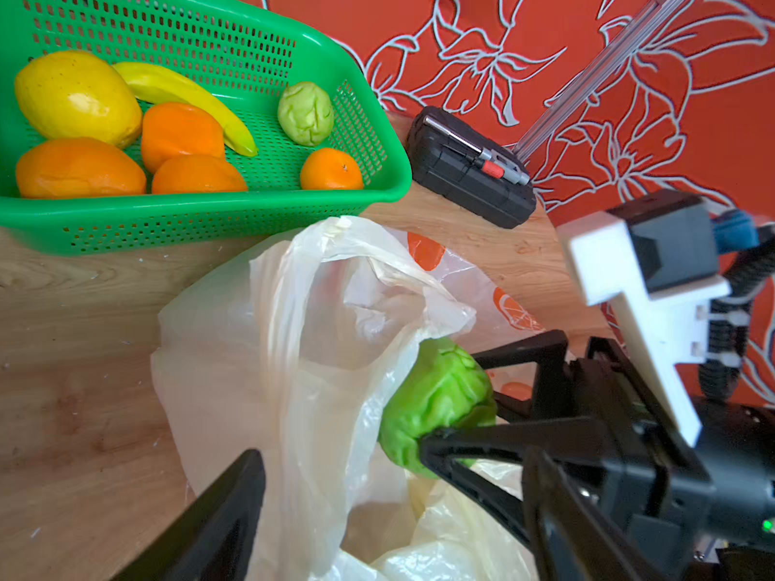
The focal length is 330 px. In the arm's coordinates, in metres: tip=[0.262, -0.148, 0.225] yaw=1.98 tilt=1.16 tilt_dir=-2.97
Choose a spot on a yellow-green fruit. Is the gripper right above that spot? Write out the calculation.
Yellow-green fruit: pixel (74, 98)
Where the gripper would land: (253, 509)
Error right in the picture ≈ -0.202 m
Error up in the picture ≈ 0.240 m
Picture right, in the arm's axes = (cos(yaw), sin(yaw)) = (cos(1.98), sin(1.98)) = (-0.398, 0.917)
Picture up, in the arm's axes = (-sin(yaw), cos(yaw)) = (-0.917, -0.398)
Move = error right * picture right + error up * picture up = -0.202 * (-0.398, 0.917) + 0.240 * (-0.917, -0.398) = (-0.140, -0.281) m
Target = tip + move = (0.262, -0.148) + (-0.140, -0.281) = (0.122, -0.429) m
Distance to move = sqrt((-0.140)^2 + (-0.281)^2) = 0.314 m
Lined up (within 0.02 m)? 0.314 >= 0.02, so no
